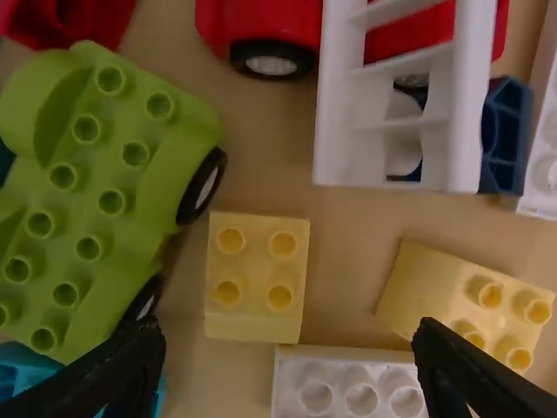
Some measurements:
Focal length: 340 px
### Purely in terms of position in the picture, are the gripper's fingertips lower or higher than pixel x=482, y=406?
higher

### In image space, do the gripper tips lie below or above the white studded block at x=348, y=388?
above

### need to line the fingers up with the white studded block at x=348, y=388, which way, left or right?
right

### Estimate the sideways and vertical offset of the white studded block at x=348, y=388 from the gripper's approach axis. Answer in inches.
0.8 in to the right and 1.4 in down

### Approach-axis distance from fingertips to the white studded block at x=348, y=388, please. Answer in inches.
0.4 in

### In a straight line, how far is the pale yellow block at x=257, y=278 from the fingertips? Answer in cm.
2.1 cm

